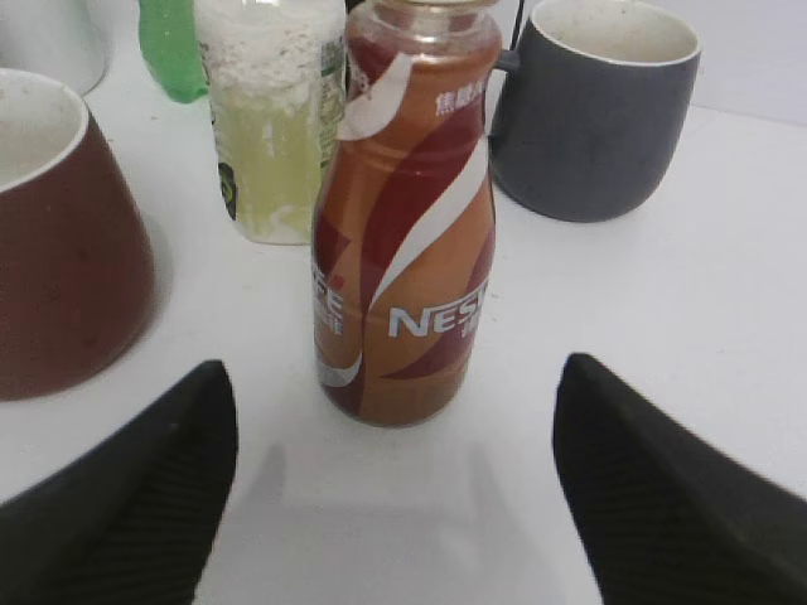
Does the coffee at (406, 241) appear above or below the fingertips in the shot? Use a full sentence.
The coffee at (406, 241) appears above the fingertips in the shot.
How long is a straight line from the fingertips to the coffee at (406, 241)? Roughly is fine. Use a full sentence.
The distance separating the coffee at (406, 241) from the fingertips is 5 centimeters.
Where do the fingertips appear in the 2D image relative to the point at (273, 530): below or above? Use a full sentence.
In the 2D image, the fingertips are above the point at (273, 530).
